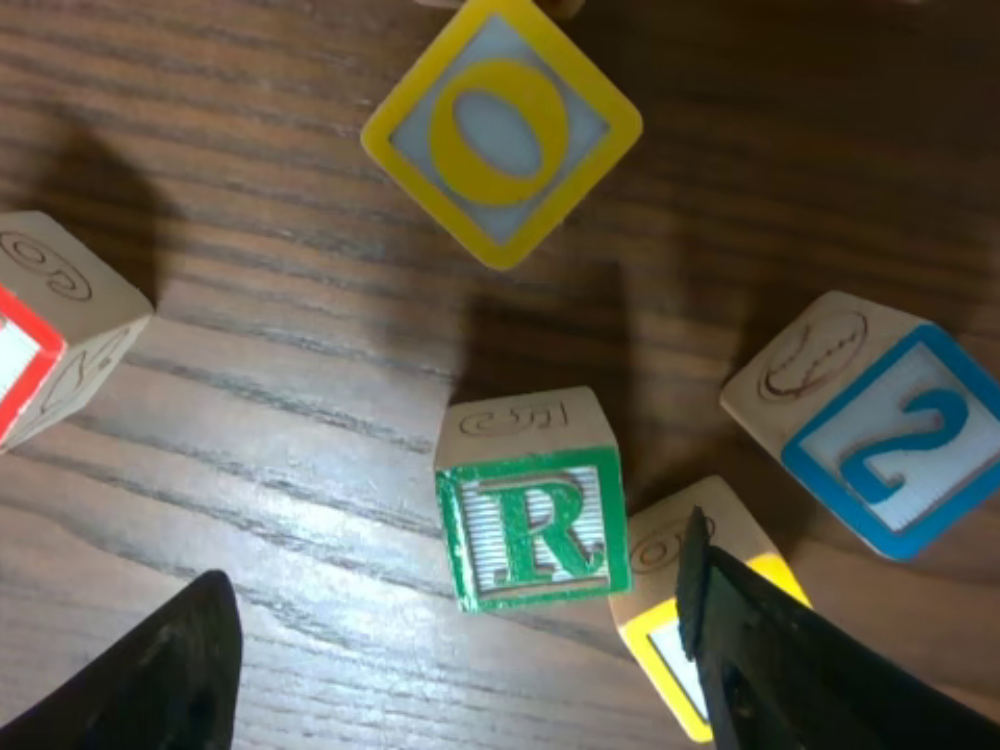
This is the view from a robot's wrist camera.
Operator: how much up/down does the arm need to go, in the gripper frame, to face the yellow-faced cube near (505,126) straight on
In metres, please.
Robot: Up: 0.063 m
Operator: how much left or right till im lined up with the yellow-faced cube near (505,126)
In metres, please.
Robot: Right: 0.008 m
